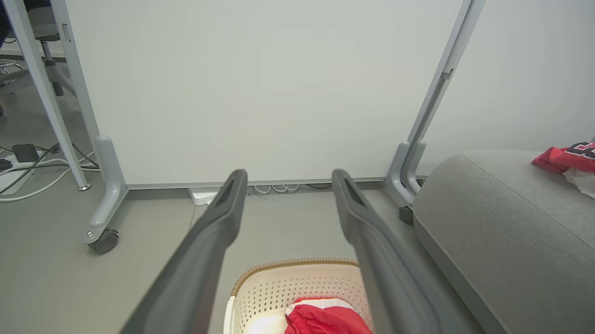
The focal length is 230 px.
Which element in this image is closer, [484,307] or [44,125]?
[484,307]

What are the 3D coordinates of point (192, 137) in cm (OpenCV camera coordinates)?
(-29.5, -6.4, 64.5)

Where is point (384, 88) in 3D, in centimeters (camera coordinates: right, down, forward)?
(26.9, -21.9, 69.3)

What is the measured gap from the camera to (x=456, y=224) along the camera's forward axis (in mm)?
531

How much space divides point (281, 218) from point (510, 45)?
0.937m

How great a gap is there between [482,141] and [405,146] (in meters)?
0.385

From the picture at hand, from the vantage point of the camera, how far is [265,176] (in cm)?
77.3

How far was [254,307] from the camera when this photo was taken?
459 mm

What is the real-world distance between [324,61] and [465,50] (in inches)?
18.15

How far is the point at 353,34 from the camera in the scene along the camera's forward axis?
58.9 centimetres

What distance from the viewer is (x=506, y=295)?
0.410 m

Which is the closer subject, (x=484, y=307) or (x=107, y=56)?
(x=484, y=307)

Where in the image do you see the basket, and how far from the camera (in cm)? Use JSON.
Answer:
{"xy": [297, 282], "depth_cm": 47.0}

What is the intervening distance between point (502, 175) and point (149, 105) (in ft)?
2.779

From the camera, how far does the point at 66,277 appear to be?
497 mm

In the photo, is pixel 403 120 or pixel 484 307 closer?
pixel 484 307

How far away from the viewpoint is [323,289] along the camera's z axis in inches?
19.38

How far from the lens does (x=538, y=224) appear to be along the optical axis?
0.383 metres
